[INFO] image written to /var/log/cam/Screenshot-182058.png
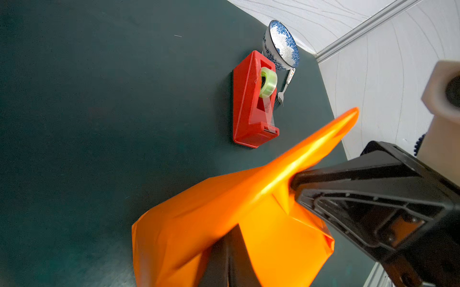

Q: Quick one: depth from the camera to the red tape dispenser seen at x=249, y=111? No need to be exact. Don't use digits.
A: Two hundred seventy-one millimetres
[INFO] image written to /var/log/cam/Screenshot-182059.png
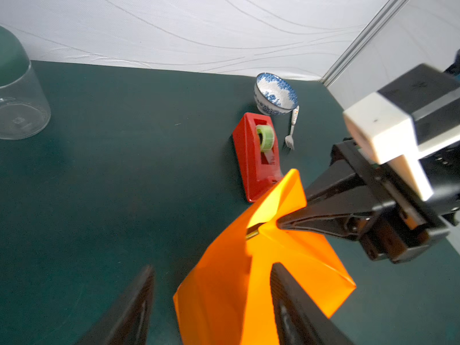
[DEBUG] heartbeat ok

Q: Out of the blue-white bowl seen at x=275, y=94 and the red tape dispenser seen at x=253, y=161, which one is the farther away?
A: The blue-white bowl
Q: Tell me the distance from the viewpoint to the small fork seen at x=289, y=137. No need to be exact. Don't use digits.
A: Five hundred three millimetres
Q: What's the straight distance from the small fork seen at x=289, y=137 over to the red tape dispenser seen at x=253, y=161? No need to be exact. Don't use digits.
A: One hundred ninety-eight millimetres
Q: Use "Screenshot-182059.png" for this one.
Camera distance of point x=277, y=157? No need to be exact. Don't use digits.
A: Three hundred sixty-three millimetres
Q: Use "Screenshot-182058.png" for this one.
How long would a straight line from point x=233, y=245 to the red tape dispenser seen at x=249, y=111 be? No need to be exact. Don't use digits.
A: Two hundred twenty millimetres
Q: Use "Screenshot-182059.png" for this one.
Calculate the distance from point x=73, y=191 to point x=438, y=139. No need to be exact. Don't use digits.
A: Three hundred fifty-nine millimetres
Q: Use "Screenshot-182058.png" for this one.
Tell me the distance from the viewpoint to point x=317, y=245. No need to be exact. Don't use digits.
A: One hundred twenty-eight millimetres
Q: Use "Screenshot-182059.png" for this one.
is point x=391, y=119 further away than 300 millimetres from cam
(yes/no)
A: No
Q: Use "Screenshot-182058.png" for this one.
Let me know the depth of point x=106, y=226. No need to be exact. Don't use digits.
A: One hundred sixty-six millimetres
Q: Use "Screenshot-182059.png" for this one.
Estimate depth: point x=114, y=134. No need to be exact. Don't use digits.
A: Three hundred thirteen millimetres
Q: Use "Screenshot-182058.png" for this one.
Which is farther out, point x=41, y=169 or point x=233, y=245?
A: Point x=41, y=169
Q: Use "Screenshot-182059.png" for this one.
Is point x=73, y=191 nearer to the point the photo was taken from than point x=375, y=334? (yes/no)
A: Yes
